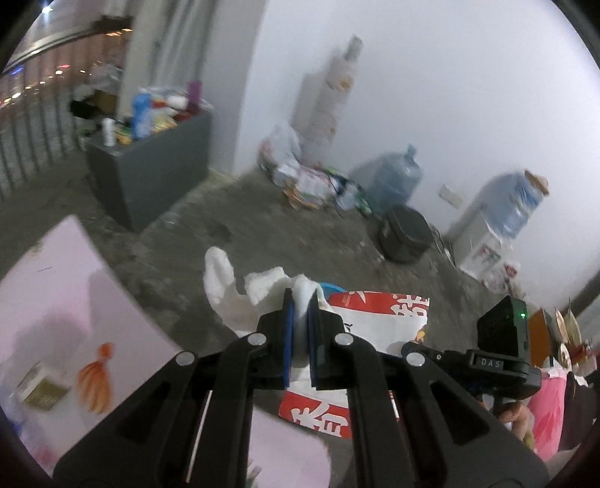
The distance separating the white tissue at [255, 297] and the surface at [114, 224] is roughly 1105 mm.
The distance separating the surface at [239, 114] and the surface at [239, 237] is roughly 626 mm.
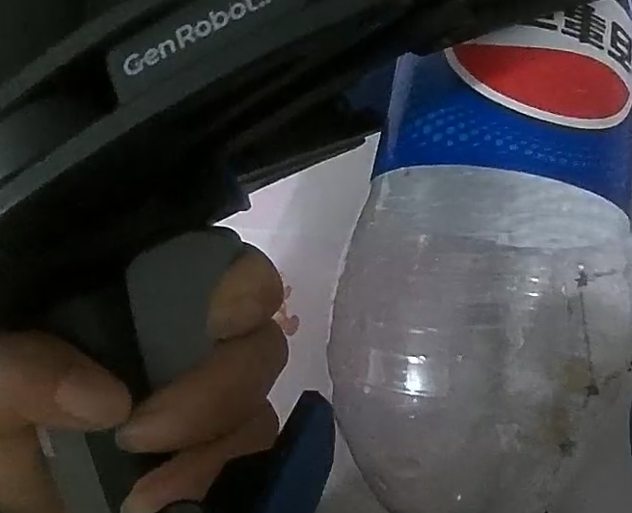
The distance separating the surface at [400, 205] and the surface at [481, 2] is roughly 42 mm.
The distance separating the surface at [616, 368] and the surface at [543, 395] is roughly 18 mm.
